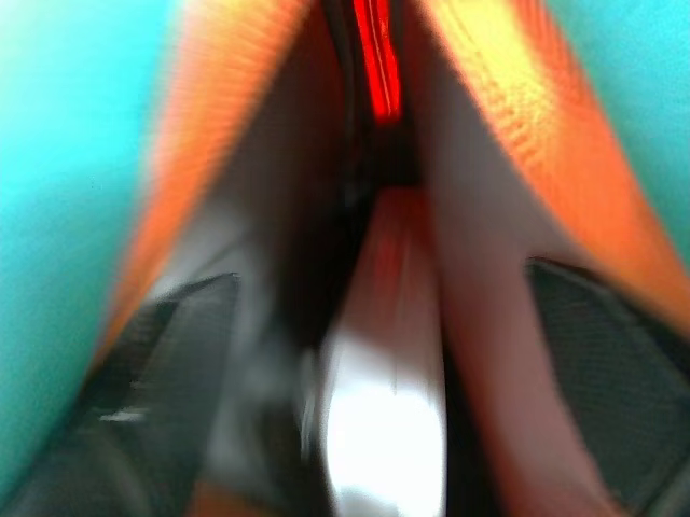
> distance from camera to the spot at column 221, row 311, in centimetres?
About 9.1 centimetres.
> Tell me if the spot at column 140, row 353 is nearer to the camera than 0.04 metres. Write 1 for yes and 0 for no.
0
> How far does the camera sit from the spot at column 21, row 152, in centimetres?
About 7.5 centimetres.
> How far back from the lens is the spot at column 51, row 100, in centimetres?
About 7.8 centimetres.
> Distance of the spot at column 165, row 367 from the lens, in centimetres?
About 6.7 centimetres.
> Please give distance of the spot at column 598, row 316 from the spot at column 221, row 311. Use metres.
About 0.072 metres.
